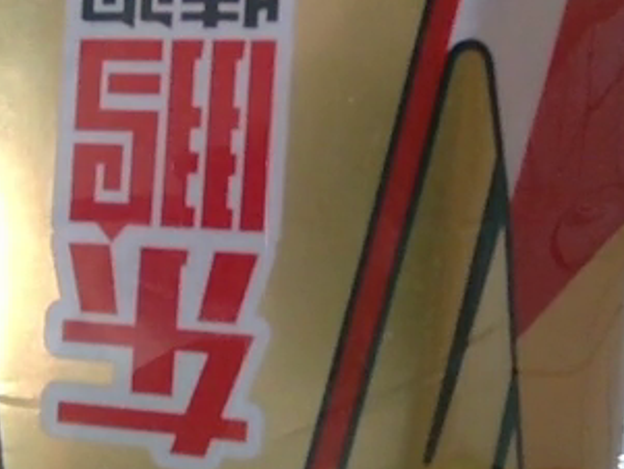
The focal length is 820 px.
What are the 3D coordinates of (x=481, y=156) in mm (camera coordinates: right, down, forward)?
(11, -5, 57)

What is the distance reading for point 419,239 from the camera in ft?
0.187

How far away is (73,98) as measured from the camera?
0.055 metres

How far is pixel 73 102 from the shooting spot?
5.5 cm

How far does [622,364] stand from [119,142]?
4.2cm

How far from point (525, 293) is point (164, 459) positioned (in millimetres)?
28

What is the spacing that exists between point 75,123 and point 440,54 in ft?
0.082

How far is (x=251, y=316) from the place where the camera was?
0.186ft

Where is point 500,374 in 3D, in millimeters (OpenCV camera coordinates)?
(13, 10, 60)

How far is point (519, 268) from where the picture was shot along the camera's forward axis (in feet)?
0.195

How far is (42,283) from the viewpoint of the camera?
2.21 inches

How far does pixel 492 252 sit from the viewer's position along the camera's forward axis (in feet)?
0.192

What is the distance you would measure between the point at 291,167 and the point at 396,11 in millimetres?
12

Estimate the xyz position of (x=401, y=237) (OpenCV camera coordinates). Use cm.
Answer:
(0.6, 0.0, 5.7)

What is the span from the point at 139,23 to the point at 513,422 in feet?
0.127

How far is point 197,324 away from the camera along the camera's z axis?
0.056 m

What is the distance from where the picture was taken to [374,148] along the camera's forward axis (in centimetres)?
5.6
